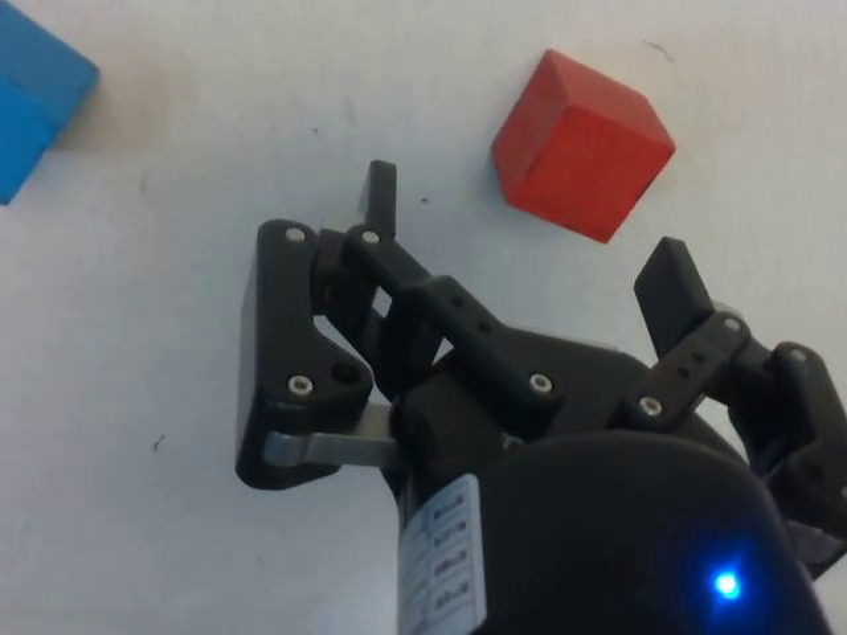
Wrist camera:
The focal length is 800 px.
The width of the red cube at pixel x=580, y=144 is 7 cm.
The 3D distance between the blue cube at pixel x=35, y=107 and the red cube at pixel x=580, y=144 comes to 20 cm.
